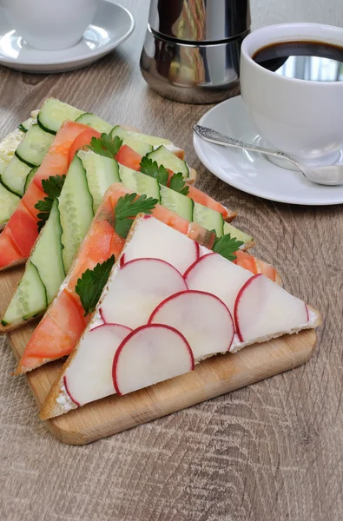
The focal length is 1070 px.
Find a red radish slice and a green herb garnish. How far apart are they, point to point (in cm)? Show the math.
Red radish slice: at (139, 291), depth ≈ 52.8 cm
Green herb garnish: at (93, 285), depth ≈ 54.3 cm
Offset in the image plane ≈ 2.4 cm
Depth offset = 54.3 − 52.8 = 1.5 cm
Straight-line distance = √(offset in the image plane² + depth offset²) = √(2.4² + 1.5²) = 2.8 cm
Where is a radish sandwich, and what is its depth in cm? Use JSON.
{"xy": [168, 316], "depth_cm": 52.4}
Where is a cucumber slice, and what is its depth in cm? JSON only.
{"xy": [75, 211], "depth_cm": 58.7}
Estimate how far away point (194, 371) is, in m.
0.540
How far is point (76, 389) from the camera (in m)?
0.512
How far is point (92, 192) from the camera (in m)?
0.595
